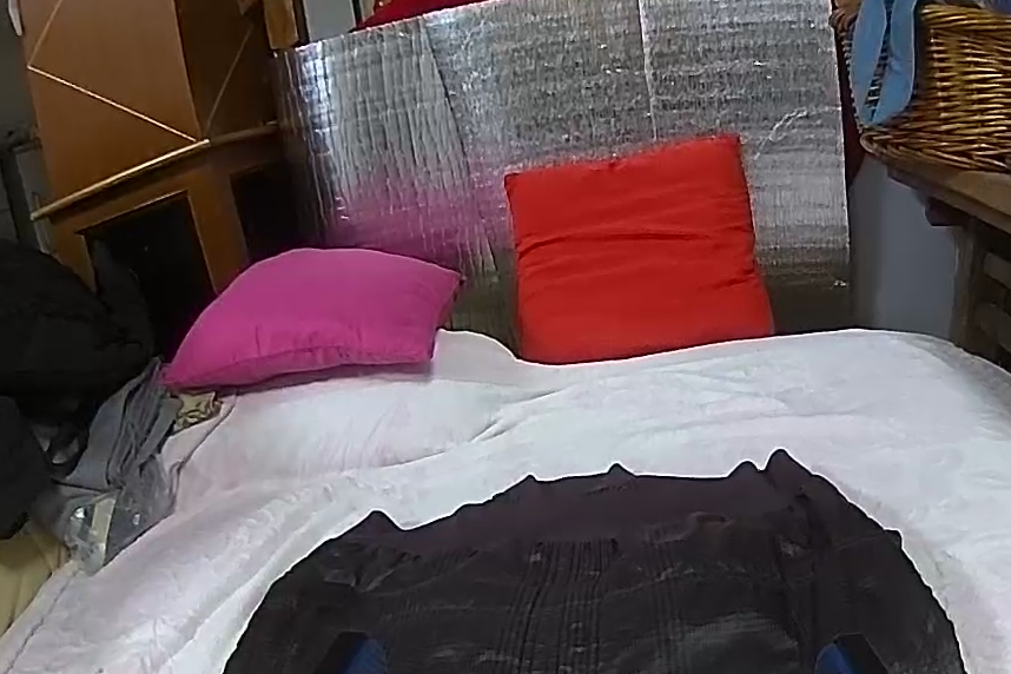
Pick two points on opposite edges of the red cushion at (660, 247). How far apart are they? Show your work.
True size ≈ 39.3 cm
Endpoints: (516, 269), (753, 234)
Apparent size = √((753 − 516)² + (269 − 234)²) = 240 px
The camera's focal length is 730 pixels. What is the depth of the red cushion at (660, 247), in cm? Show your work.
Distance from the camera = focal length × true size / apparent size = 730 × 39.3 / 240 = 119.5 cm
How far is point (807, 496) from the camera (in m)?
0.574
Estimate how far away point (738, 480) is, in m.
0.651
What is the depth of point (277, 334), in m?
0.884
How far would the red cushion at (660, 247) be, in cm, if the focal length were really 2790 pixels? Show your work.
Distance from the camera = focal length × true size / apparent size = 2790 × 39.3 / 240 = 456.9 cm
